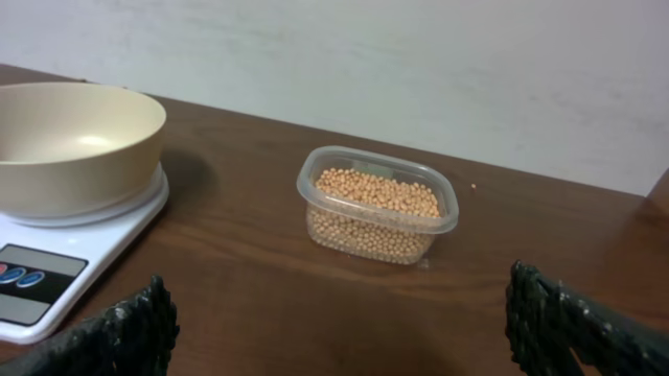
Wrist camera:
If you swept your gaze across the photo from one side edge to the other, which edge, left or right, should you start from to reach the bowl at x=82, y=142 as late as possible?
Right.

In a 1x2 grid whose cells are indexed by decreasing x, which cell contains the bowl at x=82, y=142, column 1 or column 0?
Column 1.

